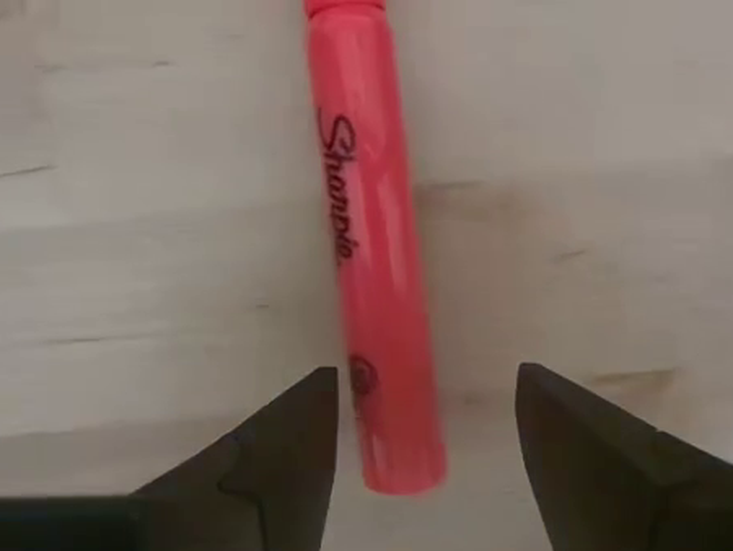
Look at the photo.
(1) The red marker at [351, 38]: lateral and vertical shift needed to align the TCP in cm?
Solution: 1.6 cm left, then 6.6 cm up
